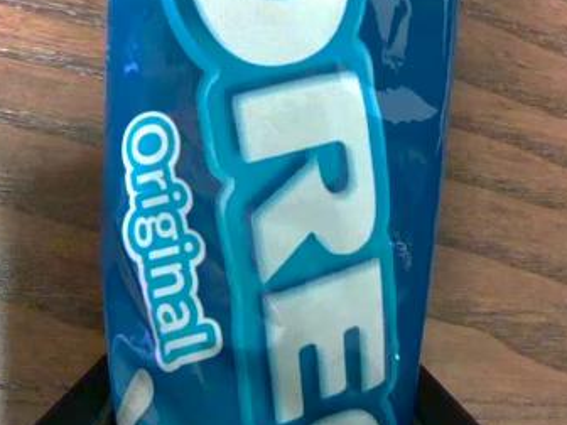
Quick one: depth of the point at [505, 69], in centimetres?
11.4 cm
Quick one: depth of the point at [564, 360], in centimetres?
12.6 cm
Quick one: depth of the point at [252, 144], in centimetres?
6.3 cm
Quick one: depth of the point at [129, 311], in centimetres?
6.6 cm
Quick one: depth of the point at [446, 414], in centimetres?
7.2 cm
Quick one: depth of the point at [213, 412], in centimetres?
6.6 cm
